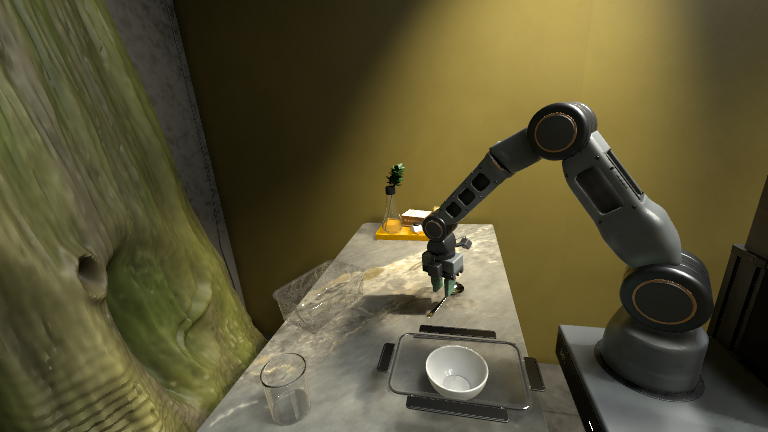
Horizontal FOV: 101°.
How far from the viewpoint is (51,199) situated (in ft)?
2.275

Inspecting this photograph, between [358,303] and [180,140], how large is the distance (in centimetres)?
119.2

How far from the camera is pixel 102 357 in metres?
0.729

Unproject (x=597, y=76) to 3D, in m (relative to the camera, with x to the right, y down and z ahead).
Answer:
(0.786, -0.513, 1.180)

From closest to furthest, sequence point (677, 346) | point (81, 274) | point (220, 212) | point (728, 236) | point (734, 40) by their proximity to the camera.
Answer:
point (677, 346) → point (81, 274) → point (734, 40) → point (728, 236) → point (220, 212)

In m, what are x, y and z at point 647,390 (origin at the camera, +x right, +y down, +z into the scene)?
(0.446, 0.295, 0.542)

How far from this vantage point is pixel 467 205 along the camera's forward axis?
70.7cm

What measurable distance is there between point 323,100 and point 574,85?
1011 mm

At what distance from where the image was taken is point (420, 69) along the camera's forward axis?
1.302m

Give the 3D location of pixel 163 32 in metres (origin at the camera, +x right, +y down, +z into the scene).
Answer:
(-0.955, -0.795, 1.388)

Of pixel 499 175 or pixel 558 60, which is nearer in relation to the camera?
pixel 499 175

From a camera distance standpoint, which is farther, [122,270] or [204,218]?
[204,218]

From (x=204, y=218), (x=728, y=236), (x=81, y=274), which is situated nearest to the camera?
(x=81, y=274)

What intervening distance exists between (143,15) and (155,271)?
1.071m

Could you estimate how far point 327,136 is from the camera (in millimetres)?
1479

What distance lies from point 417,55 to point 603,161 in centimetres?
97.7

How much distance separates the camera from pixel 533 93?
124.2 cm

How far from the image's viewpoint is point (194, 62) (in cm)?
150.3

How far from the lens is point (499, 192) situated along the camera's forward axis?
139.2 centimetres

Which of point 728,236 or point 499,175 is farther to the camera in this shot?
point 728,236

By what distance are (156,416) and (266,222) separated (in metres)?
1.003

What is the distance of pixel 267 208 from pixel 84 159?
3.029ft

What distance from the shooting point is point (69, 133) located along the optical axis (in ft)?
2.413
